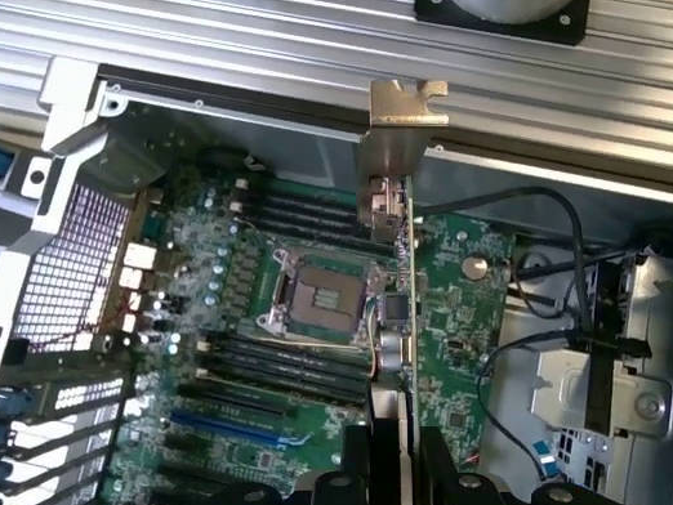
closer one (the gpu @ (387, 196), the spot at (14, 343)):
the gpu @ (387, 196)
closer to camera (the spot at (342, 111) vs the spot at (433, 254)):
the spot at (342, 111)
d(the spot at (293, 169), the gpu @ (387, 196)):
26.9 cm
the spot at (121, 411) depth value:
41.5 cm
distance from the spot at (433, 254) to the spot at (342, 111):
17.5 cm
